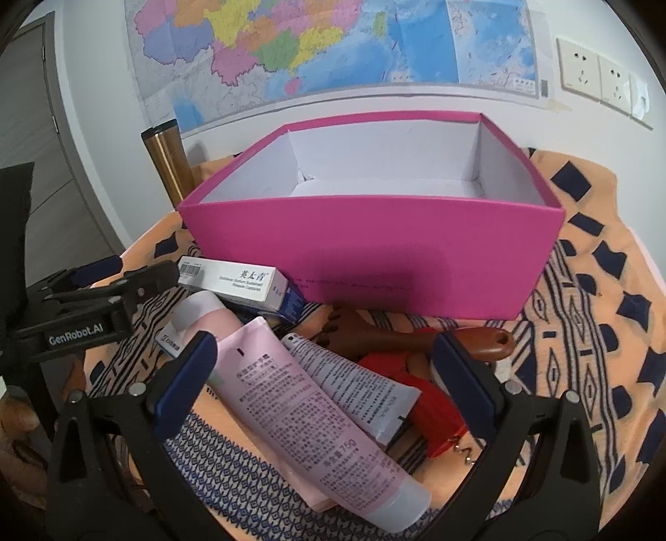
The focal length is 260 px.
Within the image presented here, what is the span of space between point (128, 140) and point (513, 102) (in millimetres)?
1062

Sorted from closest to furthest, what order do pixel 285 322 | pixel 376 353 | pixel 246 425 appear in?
1. pixel 246 425
2. pixel 376 353
3. pixel 285 322

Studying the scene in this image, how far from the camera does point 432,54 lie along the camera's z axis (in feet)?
0.828

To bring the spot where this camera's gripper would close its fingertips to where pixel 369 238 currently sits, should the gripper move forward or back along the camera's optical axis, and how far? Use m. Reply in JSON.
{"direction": "forward", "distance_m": 0.026}

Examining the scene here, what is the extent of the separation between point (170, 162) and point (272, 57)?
28.5 centimetres

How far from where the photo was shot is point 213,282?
0.184 meters

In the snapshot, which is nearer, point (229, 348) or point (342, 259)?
point (229, 348)

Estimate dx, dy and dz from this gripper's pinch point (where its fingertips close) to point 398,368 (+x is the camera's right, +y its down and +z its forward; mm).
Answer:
(46, 32, 18)

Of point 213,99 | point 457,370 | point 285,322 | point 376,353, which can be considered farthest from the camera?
point 213,99

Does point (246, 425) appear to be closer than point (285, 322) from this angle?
Yes

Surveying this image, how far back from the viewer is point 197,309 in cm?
16.2

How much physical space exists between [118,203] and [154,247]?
3.249ft

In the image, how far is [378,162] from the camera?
0.352m

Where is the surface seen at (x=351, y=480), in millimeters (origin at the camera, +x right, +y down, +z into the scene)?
(13, 99, 83)

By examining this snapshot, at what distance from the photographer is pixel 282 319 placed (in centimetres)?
20.1

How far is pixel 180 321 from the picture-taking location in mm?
158

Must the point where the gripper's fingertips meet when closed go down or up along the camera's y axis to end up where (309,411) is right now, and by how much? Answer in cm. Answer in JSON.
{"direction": "down", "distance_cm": 3.7}

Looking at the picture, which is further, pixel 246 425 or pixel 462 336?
pixel 462 336

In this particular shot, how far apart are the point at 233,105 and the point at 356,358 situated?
1.681ft

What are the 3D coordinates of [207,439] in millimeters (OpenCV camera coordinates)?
(-83, 129, 138)

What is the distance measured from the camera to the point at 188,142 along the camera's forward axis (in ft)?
1.790

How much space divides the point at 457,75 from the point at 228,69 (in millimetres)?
414

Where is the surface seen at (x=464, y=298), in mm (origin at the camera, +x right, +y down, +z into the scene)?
(101, 26, 162)

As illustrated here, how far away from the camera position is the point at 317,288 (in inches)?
8.22

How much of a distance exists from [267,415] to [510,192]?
0.835ft

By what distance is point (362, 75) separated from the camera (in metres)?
0.318

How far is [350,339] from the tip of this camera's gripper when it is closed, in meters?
0.047
